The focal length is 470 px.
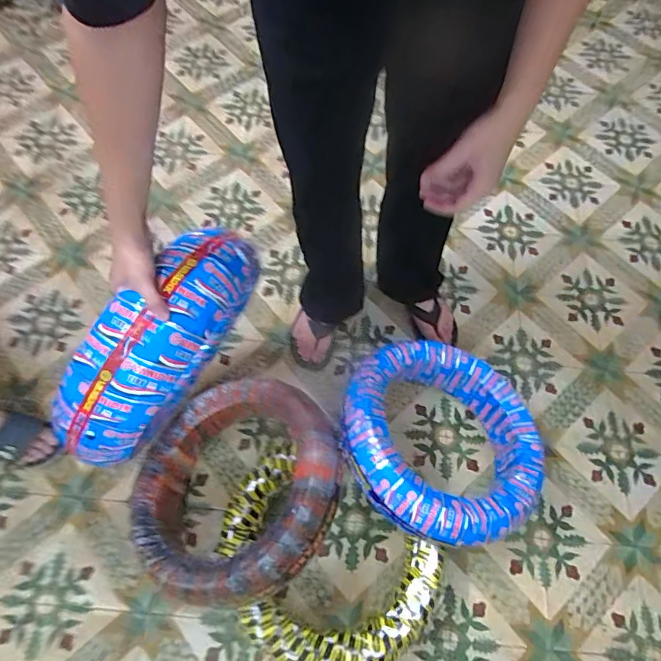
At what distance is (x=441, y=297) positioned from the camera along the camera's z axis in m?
1.218

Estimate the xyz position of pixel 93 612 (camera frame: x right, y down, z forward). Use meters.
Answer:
(-0.464, 0.552, 0.922)

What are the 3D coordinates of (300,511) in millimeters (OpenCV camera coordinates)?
(-48, 293, 763)

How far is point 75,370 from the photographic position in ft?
2.041

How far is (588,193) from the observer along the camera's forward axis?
1368 mm

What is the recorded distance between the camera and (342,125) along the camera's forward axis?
67.6cm

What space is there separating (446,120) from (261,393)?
65.9cm

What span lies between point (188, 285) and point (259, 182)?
0.803 metres

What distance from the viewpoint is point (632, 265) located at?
1.288m

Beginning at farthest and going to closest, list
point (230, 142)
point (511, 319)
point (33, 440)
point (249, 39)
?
point (249, 39) → point (230, 142) → point (511, 319) → point (33, 440)

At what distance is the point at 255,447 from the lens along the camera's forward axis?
3.461ft

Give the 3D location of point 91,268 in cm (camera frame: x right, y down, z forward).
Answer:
(-62.3, -16.1, 122.7)

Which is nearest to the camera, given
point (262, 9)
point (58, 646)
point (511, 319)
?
point (262, 9)

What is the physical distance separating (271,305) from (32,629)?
0.828 meters

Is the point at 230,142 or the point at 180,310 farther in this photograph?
the point at 230,142

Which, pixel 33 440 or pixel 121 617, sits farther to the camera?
pixel 33 440

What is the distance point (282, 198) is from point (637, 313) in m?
0.999

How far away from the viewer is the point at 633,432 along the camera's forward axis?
1.103 metres

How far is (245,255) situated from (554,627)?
932 mm

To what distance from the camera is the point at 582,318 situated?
3.994 feet

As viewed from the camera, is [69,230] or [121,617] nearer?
[121,617]

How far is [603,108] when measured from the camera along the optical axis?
59.91 inches

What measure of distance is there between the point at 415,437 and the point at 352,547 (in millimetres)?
275
